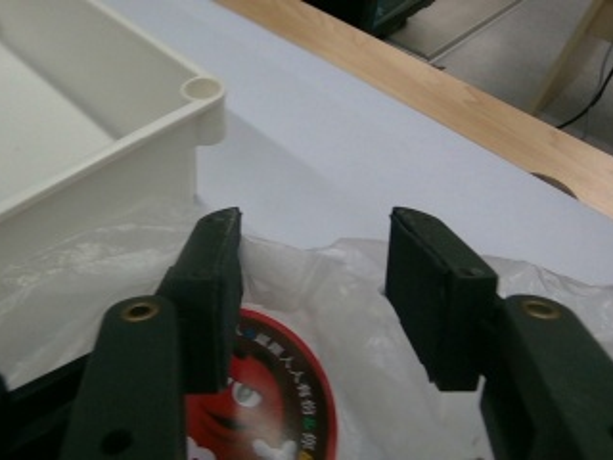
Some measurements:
Input: how much behind the spot at pixel (562, 171) is the spot at pixel (508, 29)
Output: ~59.4 inches
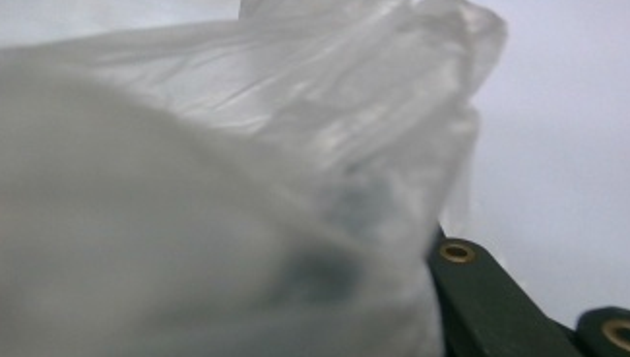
Input: how much behind the spot at pixel (450, 253) is the spot at pixel (510, 16)
Output: ~5.8 inches
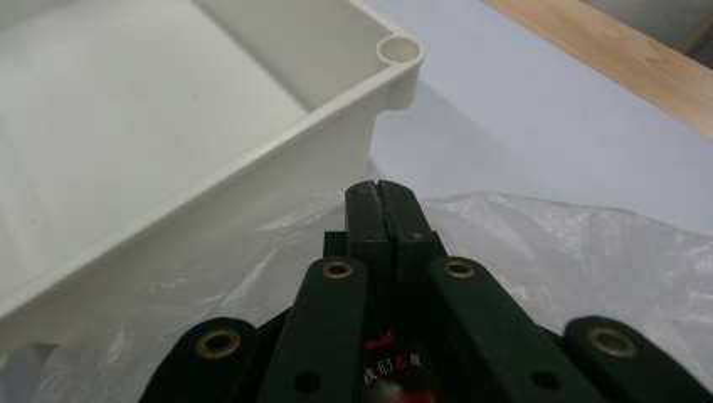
Input: how much behind the spot at pixel (478, 157) is the spot at pixel (268, 84)
Output: ~1.3 inches
